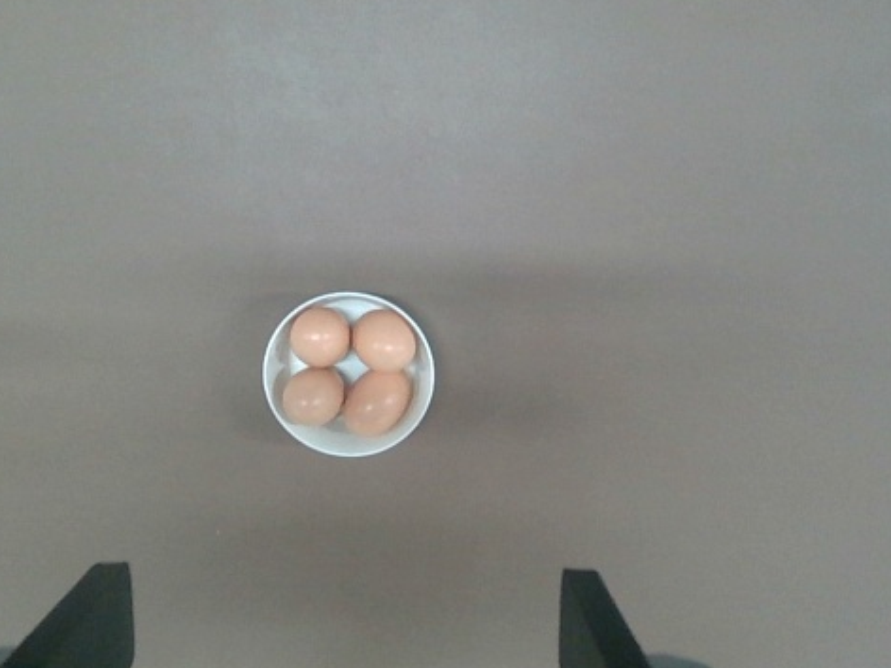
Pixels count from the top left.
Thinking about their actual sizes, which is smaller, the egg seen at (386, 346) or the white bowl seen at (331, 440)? egg
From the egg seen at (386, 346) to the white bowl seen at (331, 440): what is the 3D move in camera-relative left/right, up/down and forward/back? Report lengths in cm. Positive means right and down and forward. [-3.9, 6.8, 2.4]
